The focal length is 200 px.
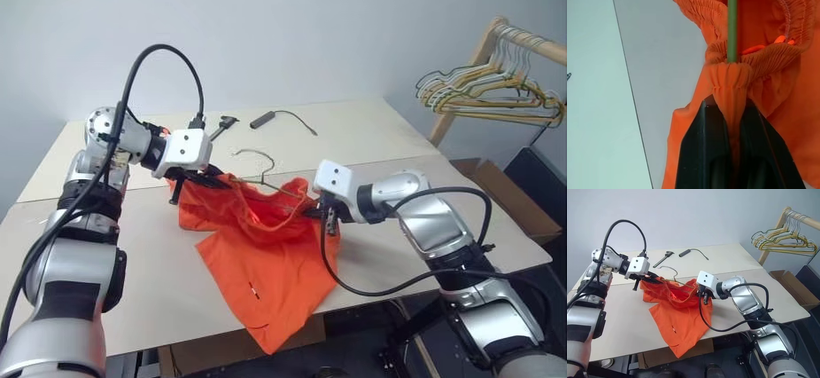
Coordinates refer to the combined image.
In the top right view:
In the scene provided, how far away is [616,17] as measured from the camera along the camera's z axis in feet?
1.384

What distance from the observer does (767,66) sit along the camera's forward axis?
0.103 meters

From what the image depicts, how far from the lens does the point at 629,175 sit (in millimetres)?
308

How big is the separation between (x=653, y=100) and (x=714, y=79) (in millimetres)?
255

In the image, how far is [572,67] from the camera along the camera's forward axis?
1.507 ft

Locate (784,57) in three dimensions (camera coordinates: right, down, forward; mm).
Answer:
(48, -20, 104)

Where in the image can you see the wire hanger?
[732, 13]

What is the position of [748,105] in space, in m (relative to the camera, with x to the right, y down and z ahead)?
(0.020, 0.004, 0.075)

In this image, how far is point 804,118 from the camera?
191 millimetres

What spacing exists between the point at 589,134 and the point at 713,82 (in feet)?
1.210

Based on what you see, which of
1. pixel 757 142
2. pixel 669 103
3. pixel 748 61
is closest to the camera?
pixel 757 142

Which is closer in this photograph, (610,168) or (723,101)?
(723,101)

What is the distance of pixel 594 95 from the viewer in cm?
39.6

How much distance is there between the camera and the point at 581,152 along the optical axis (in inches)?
14.89

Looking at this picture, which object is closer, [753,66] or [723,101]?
[723,101]

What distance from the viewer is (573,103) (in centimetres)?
42.6

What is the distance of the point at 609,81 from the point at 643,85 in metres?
0.090

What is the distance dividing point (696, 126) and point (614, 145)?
30.9cm
